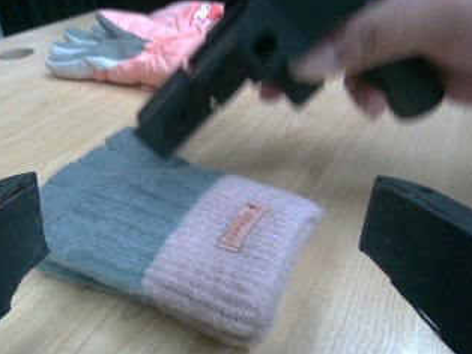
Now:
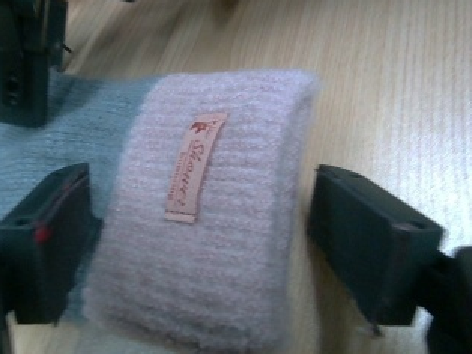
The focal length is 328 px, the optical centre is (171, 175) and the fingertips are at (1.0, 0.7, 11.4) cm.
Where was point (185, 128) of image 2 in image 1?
[242, 204]
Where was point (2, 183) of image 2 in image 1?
[96, 190]
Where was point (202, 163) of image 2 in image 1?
[250, 224]
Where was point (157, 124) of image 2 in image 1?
[223, 196]
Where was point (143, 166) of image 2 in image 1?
[208, 215]
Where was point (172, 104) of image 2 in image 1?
[235, 190]
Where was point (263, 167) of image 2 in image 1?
[284, 238]
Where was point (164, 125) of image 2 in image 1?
[228, 199]
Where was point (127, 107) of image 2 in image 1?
[204, 181]
